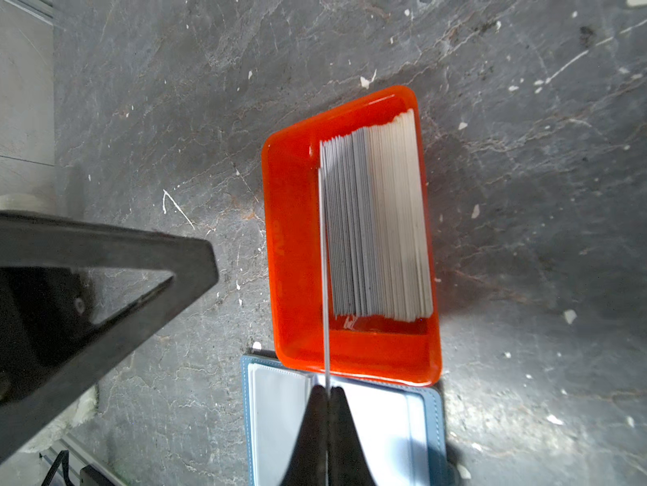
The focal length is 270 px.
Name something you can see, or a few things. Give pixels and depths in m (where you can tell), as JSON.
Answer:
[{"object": "orange tray", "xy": [288, 252], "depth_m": 0.178}, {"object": "card", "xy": [324, 252]}]

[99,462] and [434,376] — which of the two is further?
[99,462]

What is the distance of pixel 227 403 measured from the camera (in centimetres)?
24.9

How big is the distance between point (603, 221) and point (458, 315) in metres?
0.08

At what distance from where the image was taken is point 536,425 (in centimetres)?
13.2

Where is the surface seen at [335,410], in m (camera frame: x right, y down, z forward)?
(0.003, 0.045, 0.079)

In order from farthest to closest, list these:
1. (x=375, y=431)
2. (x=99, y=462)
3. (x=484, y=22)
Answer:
(x=99, y=462) → (x=375, y=431) → (x=484, y=22)

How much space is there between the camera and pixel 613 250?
0.388 ft

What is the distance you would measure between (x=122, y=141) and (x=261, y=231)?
0.878 ft

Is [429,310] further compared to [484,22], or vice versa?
[484,22]

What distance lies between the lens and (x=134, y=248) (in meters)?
0.10

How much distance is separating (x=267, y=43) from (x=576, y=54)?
20.5cm

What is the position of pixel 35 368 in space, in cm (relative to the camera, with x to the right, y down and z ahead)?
(-9.0, 3.7, 8.7)

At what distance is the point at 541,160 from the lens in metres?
0.13

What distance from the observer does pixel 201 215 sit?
26.8 cm

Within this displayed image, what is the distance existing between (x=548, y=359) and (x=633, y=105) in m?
0.11

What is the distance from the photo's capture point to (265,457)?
213 mm

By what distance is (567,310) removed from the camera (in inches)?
4.97
